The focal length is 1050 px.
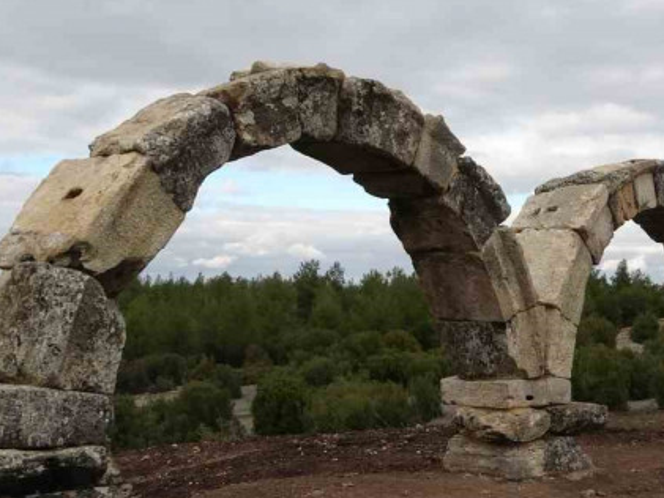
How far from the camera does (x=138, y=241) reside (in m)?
5.25

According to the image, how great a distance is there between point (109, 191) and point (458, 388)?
362 cm

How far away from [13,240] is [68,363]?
64cm

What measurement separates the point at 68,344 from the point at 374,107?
254cm

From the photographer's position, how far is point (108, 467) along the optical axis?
512 centimetres

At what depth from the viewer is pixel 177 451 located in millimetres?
10532

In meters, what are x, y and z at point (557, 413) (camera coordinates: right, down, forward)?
(1.71, 1.26, 7.79)

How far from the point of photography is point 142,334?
18720mm

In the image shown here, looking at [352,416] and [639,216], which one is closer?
[639,216]

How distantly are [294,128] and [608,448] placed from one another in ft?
17.6

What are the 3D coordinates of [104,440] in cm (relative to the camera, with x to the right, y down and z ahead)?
(-109, 93, 522)

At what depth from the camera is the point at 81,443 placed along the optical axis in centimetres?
502

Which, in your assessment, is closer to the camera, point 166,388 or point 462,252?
point 462,252

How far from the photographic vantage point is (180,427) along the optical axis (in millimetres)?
13145

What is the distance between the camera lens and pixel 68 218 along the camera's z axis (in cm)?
512

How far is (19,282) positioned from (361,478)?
140 inches

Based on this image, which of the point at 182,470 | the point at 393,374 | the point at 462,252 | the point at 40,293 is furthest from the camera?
the point at 393,374

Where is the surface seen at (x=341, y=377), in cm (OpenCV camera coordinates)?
(15, 190, 1547)

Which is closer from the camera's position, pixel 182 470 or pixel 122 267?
pixel 122 267

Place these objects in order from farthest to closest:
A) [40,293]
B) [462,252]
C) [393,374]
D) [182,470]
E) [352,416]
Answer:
[393,374]
[352,416]
[182,470]
[462,252]
[40,293]

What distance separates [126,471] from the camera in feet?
30.8

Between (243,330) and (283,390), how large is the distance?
6691mm

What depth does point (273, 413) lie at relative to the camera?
12.7 m
